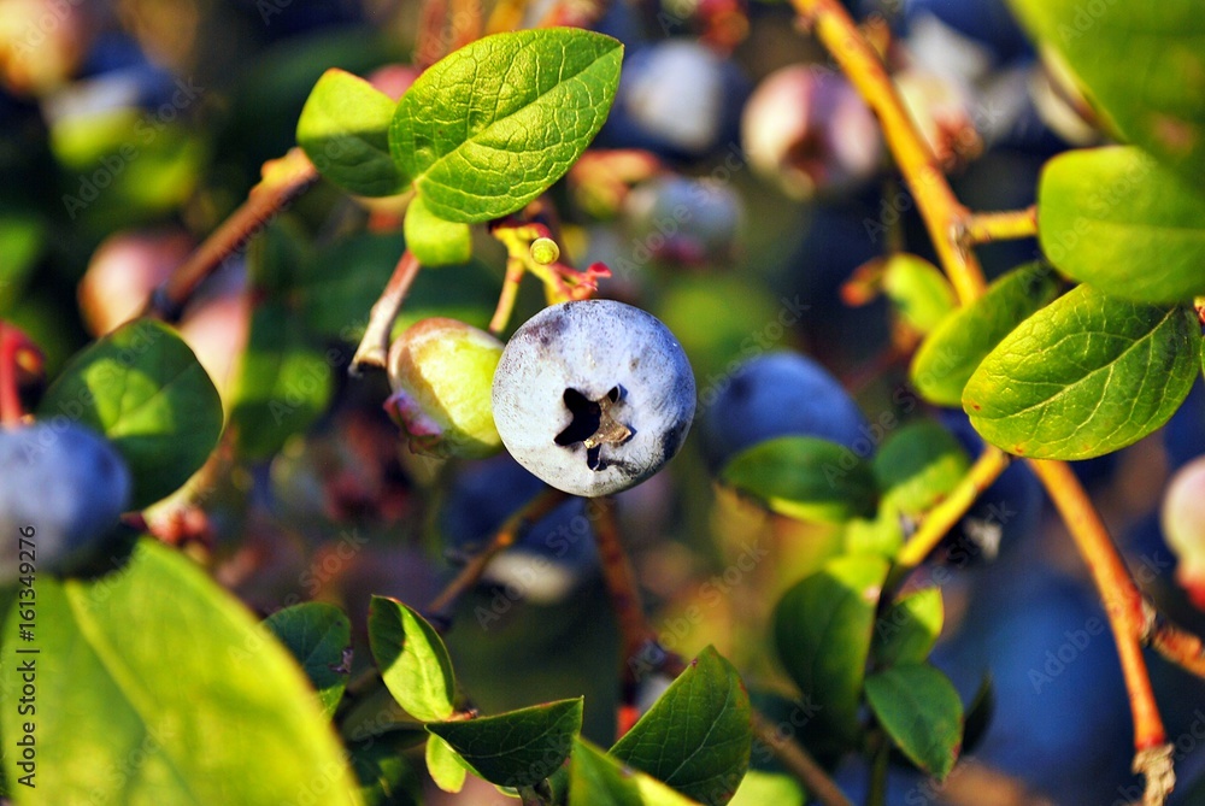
The blueberry calyx crown at [593, 424] is at a depth of 98 mm.
The z-distance from the camera to the blurred blueberry at [779, 407] is 138 mm.
The distance from the camera to the green leaf at [503, 119] is 100 mm.
The large green leaf at [1083, 377] is at a depth of 96 mm.
As the crow flies, the green leaf at [503, 119] to the point at [11, 495] is 42 mm.
